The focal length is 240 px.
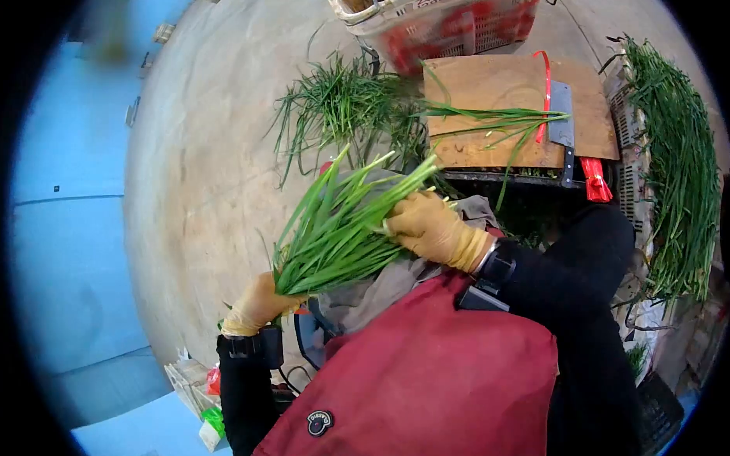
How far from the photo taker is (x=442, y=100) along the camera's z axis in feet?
1.58

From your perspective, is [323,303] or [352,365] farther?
[323,303]

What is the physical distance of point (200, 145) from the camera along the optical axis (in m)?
1.16

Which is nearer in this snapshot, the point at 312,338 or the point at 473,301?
the point at 473,301

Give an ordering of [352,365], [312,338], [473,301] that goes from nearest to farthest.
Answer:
1. [352,365]
2. [473,301]
3. [312,338]

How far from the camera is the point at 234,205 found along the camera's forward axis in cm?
115.4

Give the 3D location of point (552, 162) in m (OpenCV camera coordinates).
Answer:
(0.411, -0.146, 0.395)

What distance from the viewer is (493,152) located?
1.504 ft

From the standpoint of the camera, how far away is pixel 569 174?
1.195 feet

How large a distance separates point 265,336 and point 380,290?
190mm

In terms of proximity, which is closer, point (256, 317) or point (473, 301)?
point (473, 301)

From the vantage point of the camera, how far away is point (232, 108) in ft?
3.50

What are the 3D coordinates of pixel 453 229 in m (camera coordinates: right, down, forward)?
(0.113, 0.002, 0.293)

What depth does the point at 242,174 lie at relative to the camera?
110.8cm

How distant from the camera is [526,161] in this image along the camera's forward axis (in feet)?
1.40

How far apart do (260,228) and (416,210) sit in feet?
3.25

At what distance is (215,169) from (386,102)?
1.02 m

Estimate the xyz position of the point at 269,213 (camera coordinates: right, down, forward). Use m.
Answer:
(-0.451, -0.068, 1.071)

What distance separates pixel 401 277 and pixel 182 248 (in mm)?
1728

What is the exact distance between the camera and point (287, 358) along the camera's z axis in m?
1.17

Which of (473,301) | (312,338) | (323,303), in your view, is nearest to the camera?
(473,301)

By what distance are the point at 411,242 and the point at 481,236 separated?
9.5 cm

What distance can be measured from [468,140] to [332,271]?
1.318 ft
